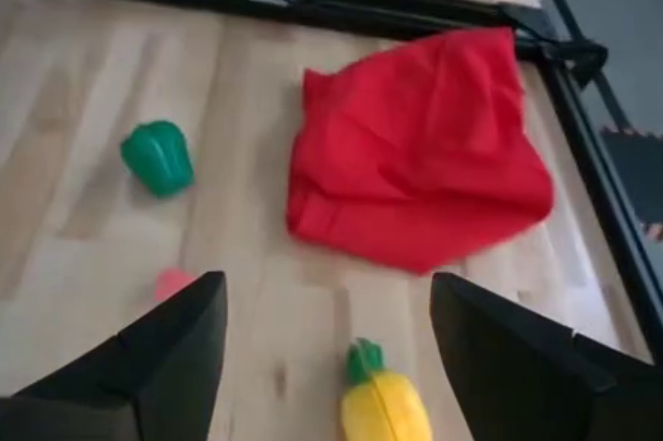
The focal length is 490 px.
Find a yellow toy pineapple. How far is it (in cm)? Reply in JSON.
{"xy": [386, 426], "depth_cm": 26.1}
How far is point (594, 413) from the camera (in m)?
0.060
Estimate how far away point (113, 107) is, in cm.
41.0
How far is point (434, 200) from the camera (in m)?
0.395
